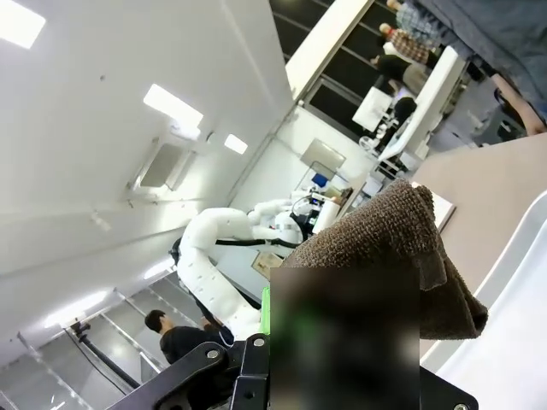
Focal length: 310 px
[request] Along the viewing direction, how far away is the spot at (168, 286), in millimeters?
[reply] The spot at (168, 286) sits about 4613 mm away.
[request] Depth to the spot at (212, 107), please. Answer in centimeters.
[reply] 336.9 cm from the camera.
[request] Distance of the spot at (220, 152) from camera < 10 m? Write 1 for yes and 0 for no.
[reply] 1
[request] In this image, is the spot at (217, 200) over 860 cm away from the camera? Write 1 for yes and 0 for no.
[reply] 0
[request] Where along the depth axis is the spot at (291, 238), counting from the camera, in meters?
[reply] The depth is 1.182 m.
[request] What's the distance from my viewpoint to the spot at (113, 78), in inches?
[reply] Roughly 72.3 in.
